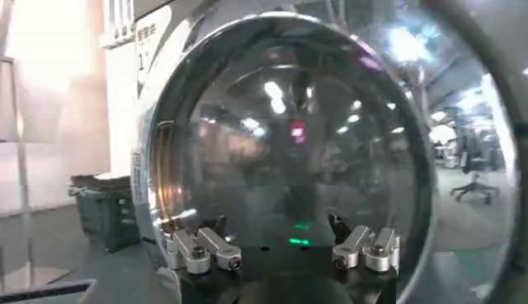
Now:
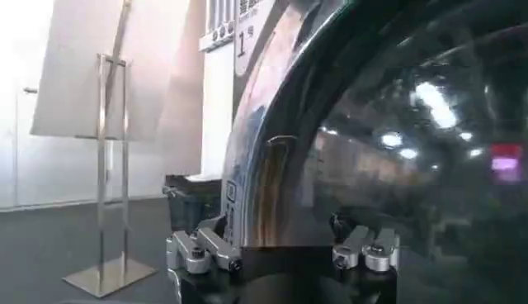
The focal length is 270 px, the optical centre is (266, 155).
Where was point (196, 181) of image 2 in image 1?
[107, 179]
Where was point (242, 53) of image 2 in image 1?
[142, 68]
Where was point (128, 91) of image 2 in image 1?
[19, 90]
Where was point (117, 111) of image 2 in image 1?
[6, 112]
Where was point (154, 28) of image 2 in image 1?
[46, 25]
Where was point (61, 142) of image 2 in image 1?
out of view
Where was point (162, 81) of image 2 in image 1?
[60, 79]
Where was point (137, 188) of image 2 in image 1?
[33, 198]
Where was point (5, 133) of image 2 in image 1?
out of view
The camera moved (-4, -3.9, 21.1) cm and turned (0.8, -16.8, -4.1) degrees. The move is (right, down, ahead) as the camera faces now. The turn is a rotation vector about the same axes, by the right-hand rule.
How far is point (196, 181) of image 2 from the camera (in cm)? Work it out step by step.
In image 1: (107, 179)
Lens distortion: small
Without the rotation = (107, 179) rotated by (-0.8, 16.8, 4.1) degrees = (199, 172)
Shift in y = 172 - 181 = -9 px, too small to triangulate
Depth by eye ≈ 161.9 cm
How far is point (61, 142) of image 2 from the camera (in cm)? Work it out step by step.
In image 1: out of view, so can't triangulate
Depth by eye ≈ 250.5 cm
